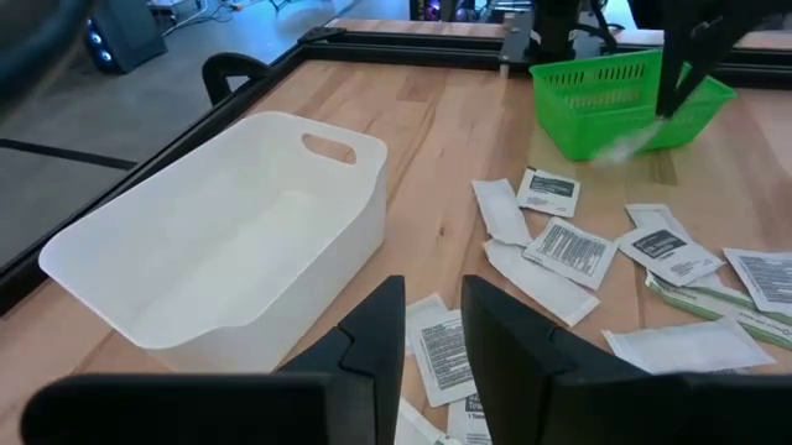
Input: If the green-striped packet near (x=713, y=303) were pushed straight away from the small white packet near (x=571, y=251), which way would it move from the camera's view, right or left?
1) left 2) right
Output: 2)
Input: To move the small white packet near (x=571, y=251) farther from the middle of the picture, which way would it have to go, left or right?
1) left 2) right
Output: 2)
